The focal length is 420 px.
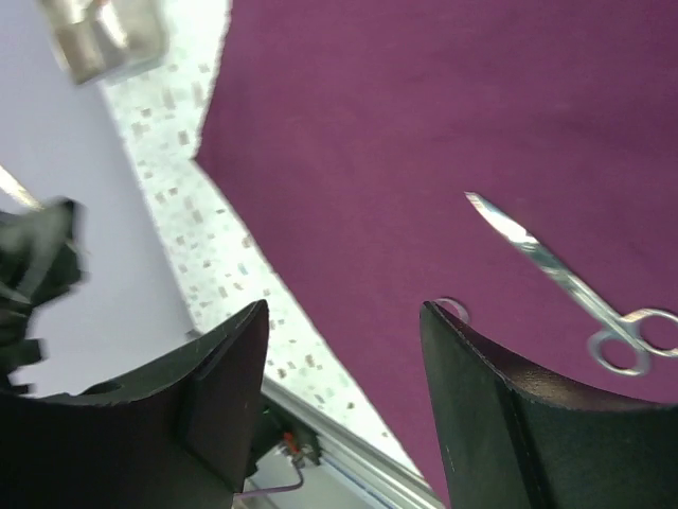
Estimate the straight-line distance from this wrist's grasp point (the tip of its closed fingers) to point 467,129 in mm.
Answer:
148

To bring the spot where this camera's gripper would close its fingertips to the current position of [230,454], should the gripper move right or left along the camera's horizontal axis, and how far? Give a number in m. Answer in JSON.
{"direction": "left", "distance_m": 0.027}

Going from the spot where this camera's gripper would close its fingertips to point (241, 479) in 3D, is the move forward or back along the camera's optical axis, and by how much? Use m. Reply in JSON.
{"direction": "back", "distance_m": 0.037}

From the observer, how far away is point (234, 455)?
105 mm

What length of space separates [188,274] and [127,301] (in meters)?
0.13

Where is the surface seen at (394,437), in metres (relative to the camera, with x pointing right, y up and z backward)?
(0.050, -0.188, -0.443)

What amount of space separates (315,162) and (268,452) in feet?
1.56

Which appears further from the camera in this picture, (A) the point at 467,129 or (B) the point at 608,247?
(A) the point at 467,129

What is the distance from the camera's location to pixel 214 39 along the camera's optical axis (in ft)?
1.25

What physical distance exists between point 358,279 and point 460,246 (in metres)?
0.12

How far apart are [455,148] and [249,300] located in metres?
0.40

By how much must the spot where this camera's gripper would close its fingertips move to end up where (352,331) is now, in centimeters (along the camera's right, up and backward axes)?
(0.6, -5.2, -26.8)

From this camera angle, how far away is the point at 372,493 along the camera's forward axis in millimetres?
549

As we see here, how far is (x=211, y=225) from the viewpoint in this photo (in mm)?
564

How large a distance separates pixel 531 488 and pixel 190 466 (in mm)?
59

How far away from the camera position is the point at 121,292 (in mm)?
729

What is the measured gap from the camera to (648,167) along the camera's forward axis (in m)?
0.18

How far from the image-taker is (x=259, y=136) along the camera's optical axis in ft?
1.28

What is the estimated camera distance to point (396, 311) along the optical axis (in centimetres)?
35.4

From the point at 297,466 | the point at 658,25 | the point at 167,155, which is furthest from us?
the point at 297,466

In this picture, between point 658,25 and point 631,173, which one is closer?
point 658,25

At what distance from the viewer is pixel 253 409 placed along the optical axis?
0.413 feet

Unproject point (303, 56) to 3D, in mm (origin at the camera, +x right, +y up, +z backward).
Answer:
(-33, 152, -308)

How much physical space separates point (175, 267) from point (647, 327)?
724 millimetres

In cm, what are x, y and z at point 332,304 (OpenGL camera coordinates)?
(-1.6, -4.4, -42.4)

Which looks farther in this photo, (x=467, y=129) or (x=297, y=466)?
(x=297, y=466)

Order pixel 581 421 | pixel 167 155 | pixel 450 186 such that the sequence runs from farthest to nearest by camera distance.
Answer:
pixel 167 155
pixel 450 186
pixel 581 421
